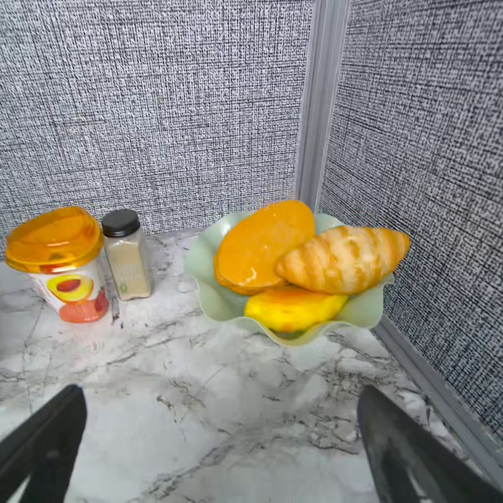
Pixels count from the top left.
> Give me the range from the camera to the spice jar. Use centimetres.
34.2cm
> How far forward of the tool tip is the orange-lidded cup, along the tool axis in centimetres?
18.2cm
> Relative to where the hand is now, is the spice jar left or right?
left
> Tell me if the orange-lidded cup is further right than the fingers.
no
